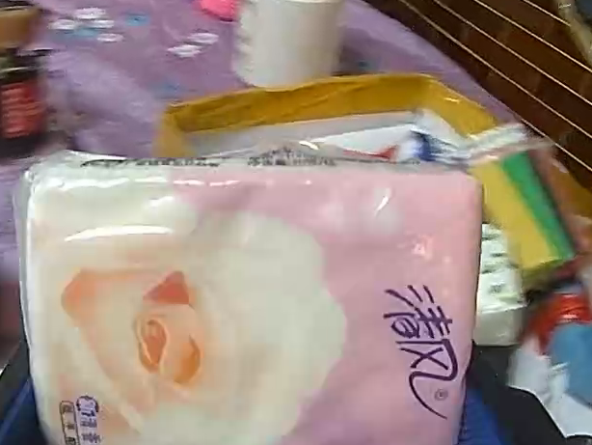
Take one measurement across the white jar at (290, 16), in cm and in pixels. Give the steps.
Actual size ≈ 8.2 cm
Edges: (237, 12), (340, 21)
Apparent size = √((340 − 237)² + (21 − 12)²) = 103 px
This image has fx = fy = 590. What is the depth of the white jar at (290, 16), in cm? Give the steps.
Depth = focal length × actual size / apparent size = 590 × 8.2 / 103 = 47.0 cm
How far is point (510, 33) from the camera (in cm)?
103.6
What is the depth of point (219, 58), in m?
0.527
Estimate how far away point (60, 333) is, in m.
0.089
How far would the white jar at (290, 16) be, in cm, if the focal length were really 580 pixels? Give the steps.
Depth = focal length × actual size / apparent size = 580 × 8.2 / 103 = 46.2 cm
